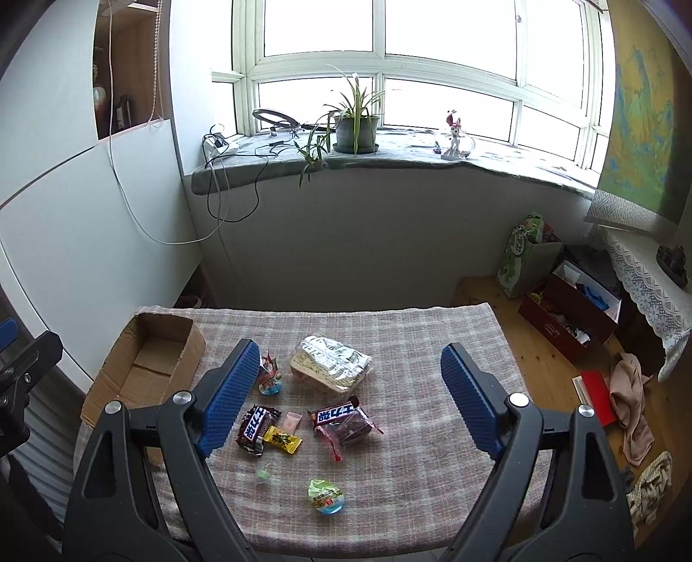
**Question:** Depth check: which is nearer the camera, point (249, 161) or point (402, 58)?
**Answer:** point (249, 161)

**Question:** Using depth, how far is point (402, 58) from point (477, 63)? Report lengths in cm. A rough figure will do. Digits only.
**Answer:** 47

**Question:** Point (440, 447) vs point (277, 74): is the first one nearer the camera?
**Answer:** Yes

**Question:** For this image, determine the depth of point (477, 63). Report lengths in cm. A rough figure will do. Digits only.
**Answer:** 105

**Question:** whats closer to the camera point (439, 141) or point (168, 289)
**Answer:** point (168, 289)

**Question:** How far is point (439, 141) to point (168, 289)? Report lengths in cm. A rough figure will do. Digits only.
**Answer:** 103

